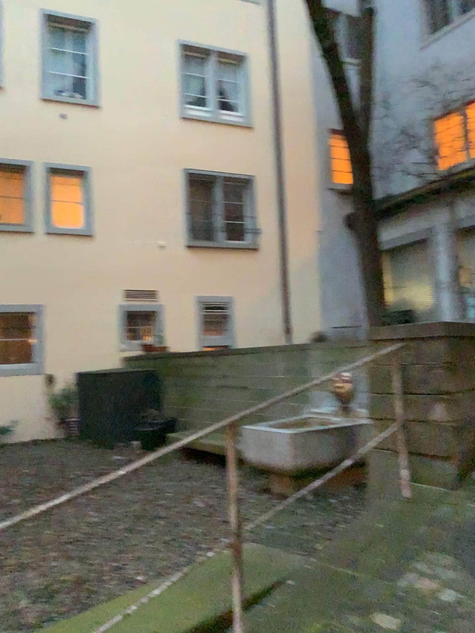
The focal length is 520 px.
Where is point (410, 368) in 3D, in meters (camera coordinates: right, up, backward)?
(1.00, -0.34, -3.01)

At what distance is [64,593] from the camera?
10.3 ft

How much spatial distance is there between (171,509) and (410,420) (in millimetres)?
2456

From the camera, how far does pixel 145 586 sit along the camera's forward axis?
8.84ft

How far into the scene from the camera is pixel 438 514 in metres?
2.49

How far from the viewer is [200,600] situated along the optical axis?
2354mm

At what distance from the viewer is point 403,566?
2115mm

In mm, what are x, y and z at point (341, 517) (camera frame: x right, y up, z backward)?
(767, -1515, -3836)

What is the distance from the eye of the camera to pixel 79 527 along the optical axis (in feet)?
13.9

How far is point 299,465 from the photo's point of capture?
4.57 metres

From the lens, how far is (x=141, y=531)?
4043 millimetres

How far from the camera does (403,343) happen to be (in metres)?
3.04

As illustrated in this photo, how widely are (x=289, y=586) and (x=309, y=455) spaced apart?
2.40m

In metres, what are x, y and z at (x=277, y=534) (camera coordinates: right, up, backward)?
(0.27, -1.51, -3.52)
